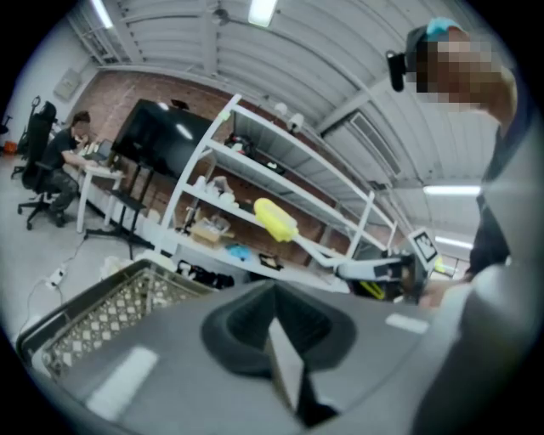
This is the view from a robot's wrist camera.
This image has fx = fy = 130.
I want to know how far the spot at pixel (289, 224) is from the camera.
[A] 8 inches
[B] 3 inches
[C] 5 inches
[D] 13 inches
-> A
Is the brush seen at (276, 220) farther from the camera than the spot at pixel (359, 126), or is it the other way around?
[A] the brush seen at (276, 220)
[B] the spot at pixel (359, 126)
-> B
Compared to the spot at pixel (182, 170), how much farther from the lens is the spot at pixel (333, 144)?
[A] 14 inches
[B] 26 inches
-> B
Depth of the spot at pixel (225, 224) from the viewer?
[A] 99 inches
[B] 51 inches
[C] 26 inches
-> B
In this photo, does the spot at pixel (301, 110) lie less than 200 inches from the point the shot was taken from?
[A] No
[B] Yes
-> B
